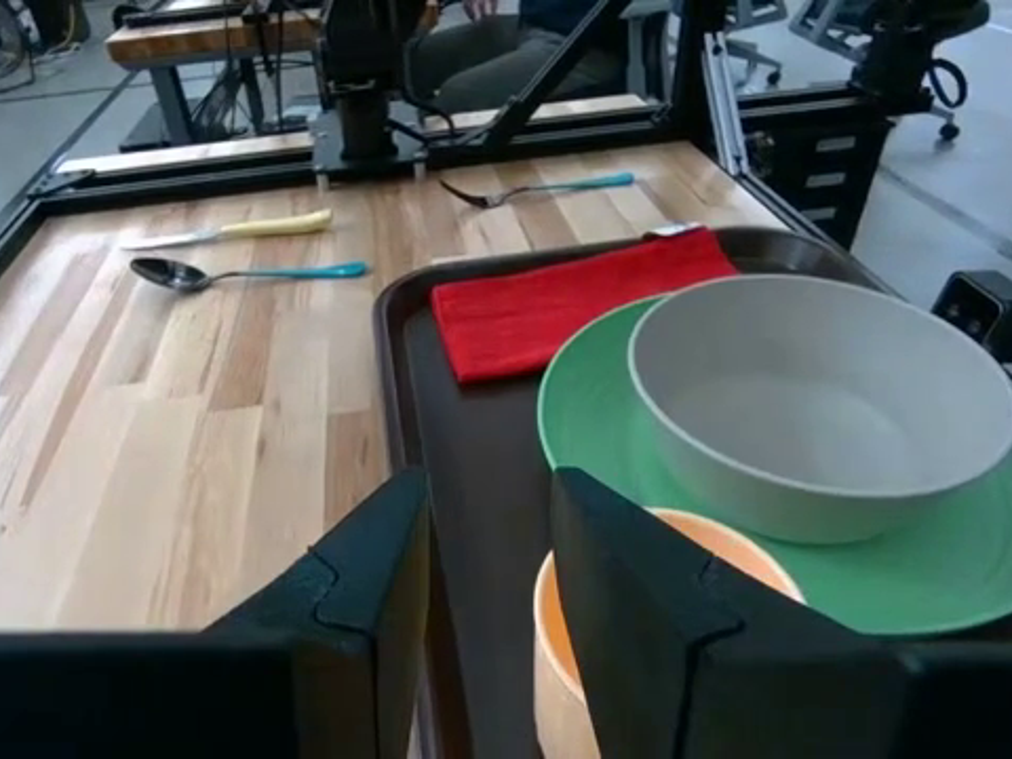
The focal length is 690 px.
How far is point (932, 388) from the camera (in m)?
0.35
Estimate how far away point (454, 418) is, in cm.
43.8
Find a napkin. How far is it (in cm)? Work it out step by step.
Position in the image: (509, 317)
Endpoints: (443, 337), (732, 274)
Apparent size = √((732 − 443)² + (337 − 274)²) = 296 px
Real size ≈ 23.5 cm
Depth = focal length × real size / apparent size = 690 × 23.5 / 296 = 54.8 cm
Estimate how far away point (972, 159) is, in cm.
254.3
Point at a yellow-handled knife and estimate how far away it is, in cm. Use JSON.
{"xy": [298, 224], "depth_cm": 66.7}
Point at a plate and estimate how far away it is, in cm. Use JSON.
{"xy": [949, 572], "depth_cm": 30.4}
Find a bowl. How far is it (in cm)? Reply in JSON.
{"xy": [838, 410], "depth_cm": 38.9}
